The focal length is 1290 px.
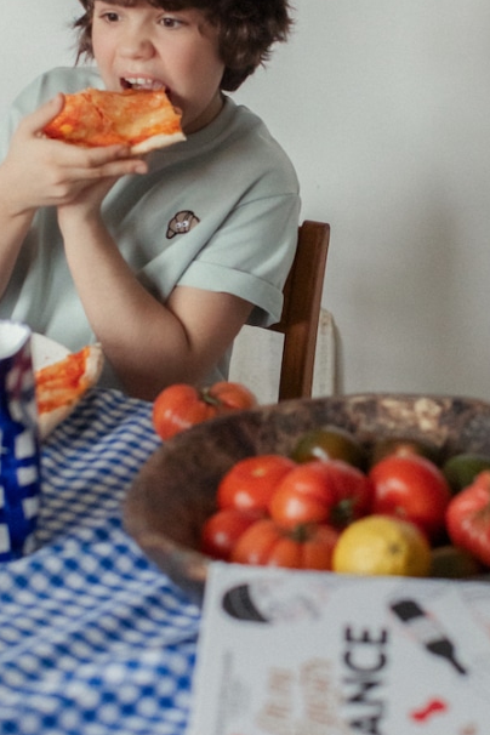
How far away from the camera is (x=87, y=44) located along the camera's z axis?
76.4 inches

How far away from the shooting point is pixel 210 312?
179 cm

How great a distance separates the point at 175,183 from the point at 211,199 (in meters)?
0.06

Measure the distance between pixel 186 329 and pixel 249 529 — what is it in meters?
0.80

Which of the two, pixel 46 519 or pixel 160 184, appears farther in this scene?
pixel 160 184

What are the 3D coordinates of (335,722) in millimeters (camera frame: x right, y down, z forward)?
(54, 212, 780)

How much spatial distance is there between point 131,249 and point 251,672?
1.13 metres

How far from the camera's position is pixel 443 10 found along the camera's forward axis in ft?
7.48

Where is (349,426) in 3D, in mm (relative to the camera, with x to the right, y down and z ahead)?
(96, 54, 1188)

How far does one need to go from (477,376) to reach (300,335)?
27.2 inches

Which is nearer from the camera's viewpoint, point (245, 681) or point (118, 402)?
point (245, 681)

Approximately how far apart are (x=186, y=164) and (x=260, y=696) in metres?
1.19

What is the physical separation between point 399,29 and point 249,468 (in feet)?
4.82

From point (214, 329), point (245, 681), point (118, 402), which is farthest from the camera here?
point (214, 329)

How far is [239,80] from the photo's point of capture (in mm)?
1959

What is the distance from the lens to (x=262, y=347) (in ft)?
8.77

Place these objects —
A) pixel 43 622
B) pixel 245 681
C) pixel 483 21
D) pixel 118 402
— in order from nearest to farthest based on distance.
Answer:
pixel 245 681 < pixel 43 622 < pixel 118 402 < pixel 483 21

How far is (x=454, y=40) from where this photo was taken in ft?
7.52

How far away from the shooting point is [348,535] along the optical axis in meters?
0.95

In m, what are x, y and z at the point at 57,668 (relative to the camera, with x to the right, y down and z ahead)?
(-0.14, 0.23, 0.97)

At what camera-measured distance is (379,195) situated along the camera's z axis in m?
2.47

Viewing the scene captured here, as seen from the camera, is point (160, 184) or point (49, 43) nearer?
point (160, 184)

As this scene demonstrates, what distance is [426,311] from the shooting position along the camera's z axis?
99.3 inches
